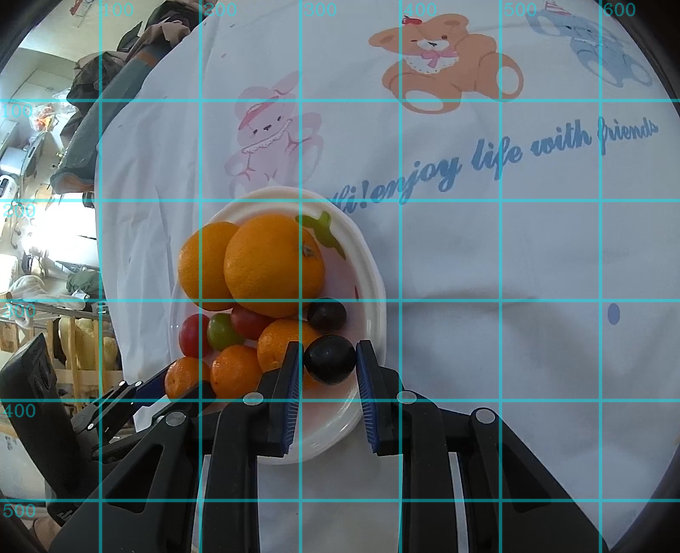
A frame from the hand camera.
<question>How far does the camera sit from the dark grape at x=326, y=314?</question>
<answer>148 millimeters</answer>
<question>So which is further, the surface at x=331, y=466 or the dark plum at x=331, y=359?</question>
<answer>The surface at x=331, y=466</answer>
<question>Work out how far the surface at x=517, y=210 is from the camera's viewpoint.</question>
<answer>104 millimeters</answer>
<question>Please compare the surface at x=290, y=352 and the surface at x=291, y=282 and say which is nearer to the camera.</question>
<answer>The surface at x=290, y=352</answer>
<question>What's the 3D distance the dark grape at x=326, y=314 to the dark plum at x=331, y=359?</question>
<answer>36 millimeters</answer>
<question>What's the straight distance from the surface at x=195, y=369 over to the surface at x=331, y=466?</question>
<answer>120 millimeters</answer>
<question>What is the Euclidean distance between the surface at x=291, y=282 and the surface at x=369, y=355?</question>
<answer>58 millimeters</answer>
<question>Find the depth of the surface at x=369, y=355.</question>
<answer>105 millimeters</answer>
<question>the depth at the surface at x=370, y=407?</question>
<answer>77 millimeters</answer>
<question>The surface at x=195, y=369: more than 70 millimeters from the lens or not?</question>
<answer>Yes</answer>
